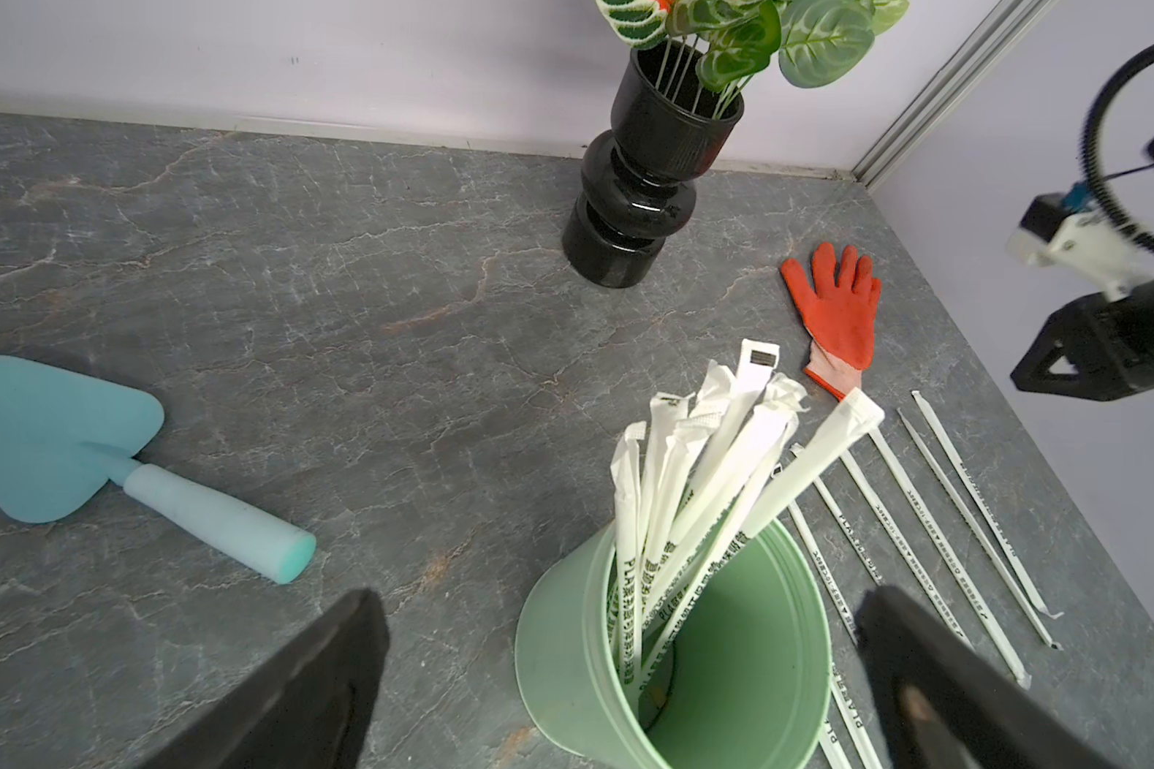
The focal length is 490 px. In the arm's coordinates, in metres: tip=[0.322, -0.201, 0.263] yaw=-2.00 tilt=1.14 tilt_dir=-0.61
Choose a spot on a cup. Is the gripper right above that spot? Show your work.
Cup: at (588, 648)
Where the gripper would land: (457, 689)
Offset right in the image ≈ 0.031 m
Offset up in the image ≈ 0.007 m
Image right, in the arm's axes = (cos(yaw), sin(yaw)) = (cos(-2.00), sin(-2.00)) = (-0.416, -0.909)
Image up, in the arm's axes = (-sin(yaw), cos(yaw)) = (0.909, -0.416)
Move = offset right × image right + offset up × image up = 0.031 × (-0.416, -0.909) + 0.007 × (0.909, -0.416) = (-0.007, -0.031) m
Goal = tip + move = (0.322, -0.201) + (-0.007, -0.031) = (0.315, -0.232) m
Distance to move = √((-0.007)² + (-0.031)²) = 0.032 m
Lined up (within 0.02 m)? 0.032 ≥ 0.02, so no
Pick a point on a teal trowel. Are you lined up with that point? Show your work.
Teal trowel: at (42, 437)
Where the gripper would land: (457, 689)
Offset right in the image ≈ -0.239 m
Offset up in the image ≈ 0.103 m
Image right, in the arm's axes = (cos(yaw), sin(yaw)) = (cos(-2.00), sin(-2.00)) = (-0.416, -0.909)
Image up, in the arm's axes = (-sin(yaw), cos(yaw)) = (0.909, -0.416)
Move = offset right × image right + offset up × image up = -0.239 × (-0.416, -0.909) + 0.103 × (0.909, -0.416) = (0.193, 0.174) m
Goal = tip + move = (0.322, -0.201) + (0.193, 0.174) = (0.515, -0.027) m
Distance to move = √(0.193² + 0.174²) = 0.260 m
Lined up (within 0.02 m)? 0.260 ≥ 0.02, so no
